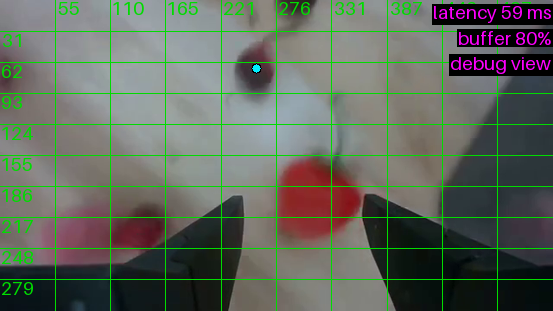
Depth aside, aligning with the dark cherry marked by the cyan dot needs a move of 0.022 m left and 0.048 m up.
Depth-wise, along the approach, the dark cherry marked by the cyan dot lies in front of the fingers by 0.056 m.
